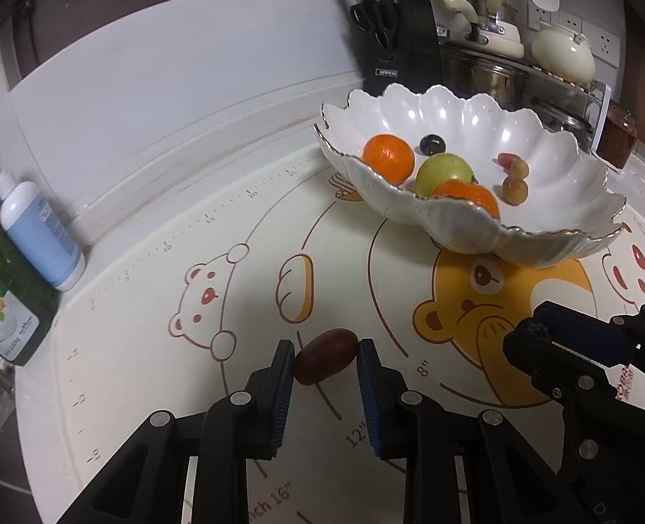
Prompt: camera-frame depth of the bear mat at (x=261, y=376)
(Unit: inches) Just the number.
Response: 3.7

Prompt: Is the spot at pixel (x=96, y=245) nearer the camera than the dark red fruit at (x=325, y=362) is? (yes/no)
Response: No.

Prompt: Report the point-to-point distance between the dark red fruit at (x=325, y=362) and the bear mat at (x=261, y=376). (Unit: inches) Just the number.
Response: 1.2

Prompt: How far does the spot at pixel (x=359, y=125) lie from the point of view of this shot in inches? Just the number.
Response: 10.0

